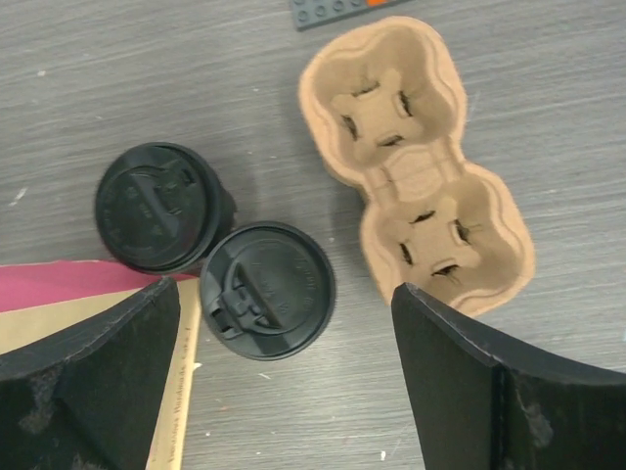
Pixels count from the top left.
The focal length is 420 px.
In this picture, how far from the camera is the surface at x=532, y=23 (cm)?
about 37.1 centimeters
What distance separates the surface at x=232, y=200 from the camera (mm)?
about 353 millimeters
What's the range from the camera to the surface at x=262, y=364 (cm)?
about 38.1 centimeters
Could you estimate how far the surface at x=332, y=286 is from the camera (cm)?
about 26.7 centimeters
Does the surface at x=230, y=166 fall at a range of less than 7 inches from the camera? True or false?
false
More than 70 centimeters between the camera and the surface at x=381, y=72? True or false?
false
